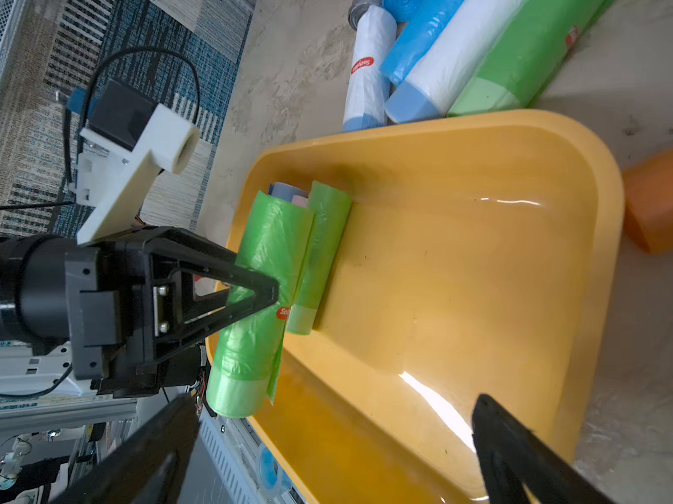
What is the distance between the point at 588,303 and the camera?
11.4 cm

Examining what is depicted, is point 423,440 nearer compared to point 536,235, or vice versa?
point 536,235

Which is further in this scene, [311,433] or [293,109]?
[293,109]

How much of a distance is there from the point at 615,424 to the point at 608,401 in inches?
0.40

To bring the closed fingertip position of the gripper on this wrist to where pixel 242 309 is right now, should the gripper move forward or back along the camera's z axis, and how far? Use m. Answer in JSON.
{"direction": "forward", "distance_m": 0.087}

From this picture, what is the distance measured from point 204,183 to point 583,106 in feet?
2.54

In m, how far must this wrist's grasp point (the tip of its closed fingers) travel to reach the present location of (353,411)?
0.19

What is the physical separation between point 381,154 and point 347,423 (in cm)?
22.3

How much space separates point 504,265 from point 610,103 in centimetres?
11.3

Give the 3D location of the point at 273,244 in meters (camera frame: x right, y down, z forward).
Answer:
(-0.043, -0.005, 0.194)

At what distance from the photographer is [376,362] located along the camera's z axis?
259mm

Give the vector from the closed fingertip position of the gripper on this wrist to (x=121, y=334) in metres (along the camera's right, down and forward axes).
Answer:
(-0.111, -0.010, 0.049)

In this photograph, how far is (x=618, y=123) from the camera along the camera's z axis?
0.17 meters

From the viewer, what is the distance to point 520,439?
0.07 metres

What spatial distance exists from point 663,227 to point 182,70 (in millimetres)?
857

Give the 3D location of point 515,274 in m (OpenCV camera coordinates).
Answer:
(0.124, 0.014, 0.197)

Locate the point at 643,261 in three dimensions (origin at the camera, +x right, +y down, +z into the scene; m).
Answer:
(0.169, 0.005, 0.157)

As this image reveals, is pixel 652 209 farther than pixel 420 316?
No

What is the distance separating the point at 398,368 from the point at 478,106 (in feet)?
0.66

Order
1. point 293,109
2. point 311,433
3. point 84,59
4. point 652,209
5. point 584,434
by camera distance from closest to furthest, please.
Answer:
point 652,209 < point 584,434 < point 311,433 < point 293,109 < point 84,59

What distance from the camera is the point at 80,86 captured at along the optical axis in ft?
1.86

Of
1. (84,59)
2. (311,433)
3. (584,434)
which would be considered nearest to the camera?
(584,434)

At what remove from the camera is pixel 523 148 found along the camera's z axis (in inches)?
6.31

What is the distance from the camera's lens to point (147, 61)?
2.067 feet

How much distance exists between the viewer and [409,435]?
8.91 inches

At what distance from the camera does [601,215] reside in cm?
11.6

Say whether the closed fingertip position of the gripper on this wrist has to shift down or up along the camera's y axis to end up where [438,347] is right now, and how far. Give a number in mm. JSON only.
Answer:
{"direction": "down", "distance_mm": 20}
